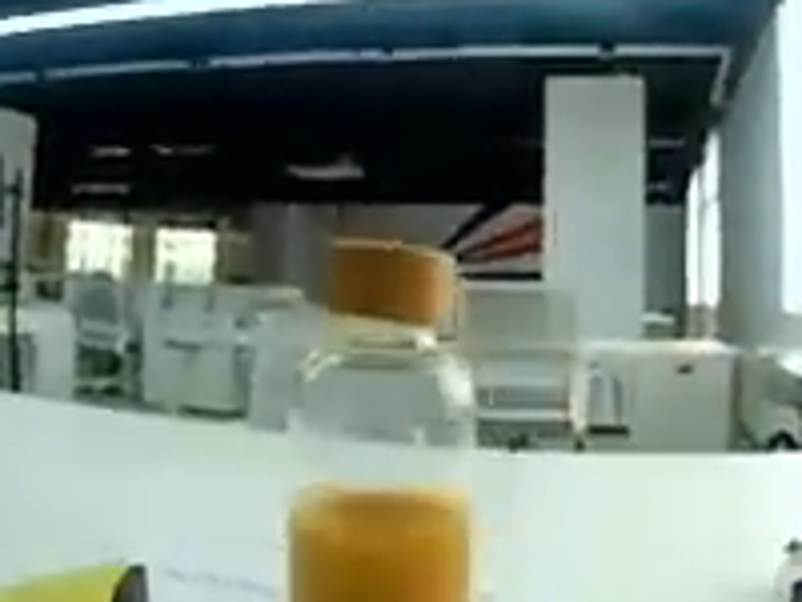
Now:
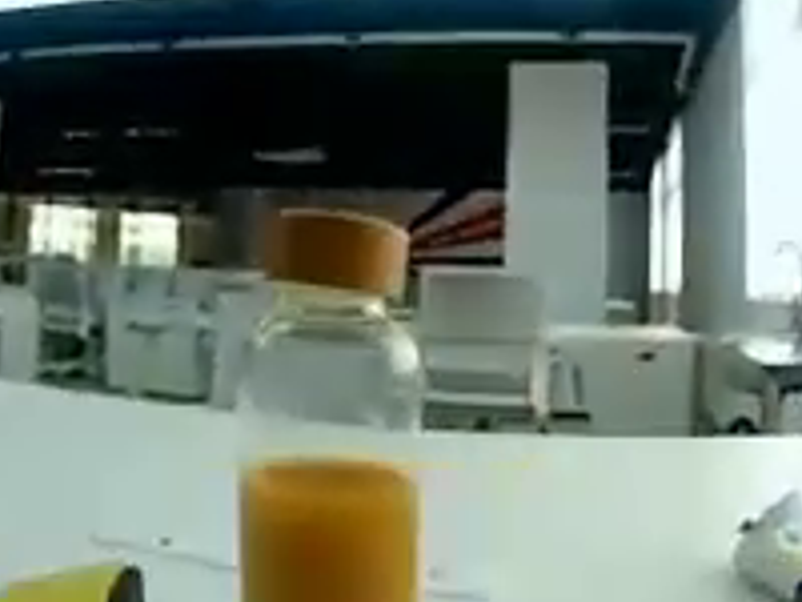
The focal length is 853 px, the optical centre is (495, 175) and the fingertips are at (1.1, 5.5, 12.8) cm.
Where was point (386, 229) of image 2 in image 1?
[436, 258]
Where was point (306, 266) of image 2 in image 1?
[358, 298]
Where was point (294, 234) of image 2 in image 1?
[344, 265]
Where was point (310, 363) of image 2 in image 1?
[354, 390]
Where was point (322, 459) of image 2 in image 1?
[365, 480]
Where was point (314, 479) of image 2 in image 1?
[358, 501]
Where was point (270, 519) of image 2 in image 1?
[316, 543]
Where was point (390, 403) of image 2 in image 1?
[434, 423]
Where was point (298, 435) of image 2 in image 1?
[340, 455]
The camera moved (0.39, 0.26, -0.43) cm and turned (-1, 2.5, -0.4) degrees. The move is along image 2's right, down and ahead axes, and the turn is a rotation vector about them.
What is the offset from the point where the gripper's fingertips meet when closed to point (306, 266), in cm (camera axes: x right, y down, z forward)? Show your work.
In image 1: (358, 298)
Lens distortion: too large to triangulate
Estimated depth: about 27.4 cm
Right of the camera: about -6.2 cm
Down from the camera: about 3.0 cm
Offset = (right, down, depth) - fingertips = (-6.2, 3.0, 27.4) - (1.1, 5.5, 12.8) = (-7.3, -2.5, 14.6) cm
Is that point where the fingertips would close? no
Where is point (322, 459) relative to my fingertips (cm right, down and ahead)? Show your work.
In image 1: (365, 480)
Lens distortion: too large to triangulate
Estimated depth: about 26.0 cm
Right of the camera: about -5.6 cm
Down from the camera: about 9.1 cm
Offset = (right, down, depth) - fingertips = (-5.6, 9.1, 26.0) - (1.1, 5.5, 12.8) = (-6.7, 3.6, 13.2) cm
Is that point where the fingertips would close? no
